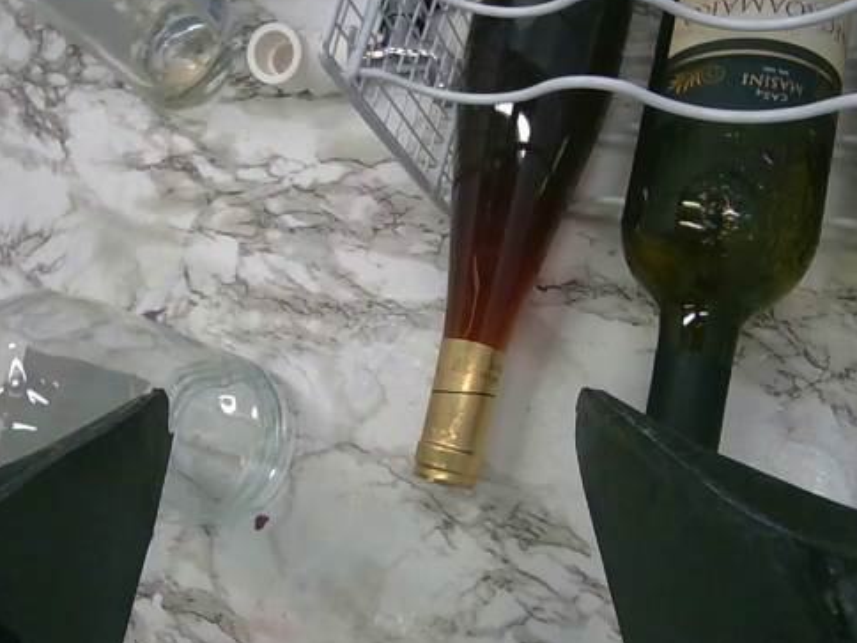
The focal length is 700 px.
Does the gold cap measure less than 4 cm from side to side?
yes

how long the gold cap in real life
I'd guess 6.1 cm.

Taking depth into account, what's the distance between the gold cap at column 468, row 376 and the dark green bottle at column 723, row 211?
They're about 12.0 cm apart.

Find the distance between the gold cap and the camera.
30.1 cm or so.

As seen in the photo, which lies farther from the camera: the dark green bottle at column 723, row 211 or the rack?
The rack, I'd say.

